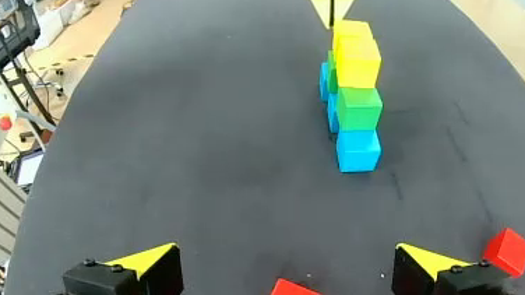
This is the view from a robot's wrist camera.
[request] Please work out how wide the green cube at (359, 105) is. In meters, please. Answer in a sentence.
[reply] The green cube at (359, 105) measures 0.034 m across.
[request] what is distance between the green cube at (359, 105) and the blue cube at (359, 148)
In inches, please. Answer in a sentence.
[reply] distance from the green cube at (359, 105) to the blue cube at (359, 148) is roughly 1.4 in
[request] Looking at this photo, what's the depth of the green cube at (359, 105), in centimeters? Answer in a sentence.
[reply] The green cube at (359, 105) lies at roughly 22.3 cm from the camera.
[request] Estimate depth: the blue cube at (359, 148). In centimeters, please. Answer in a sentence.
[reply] The range from the camera to the blue cube at (359, 148) is 23.5 cm.
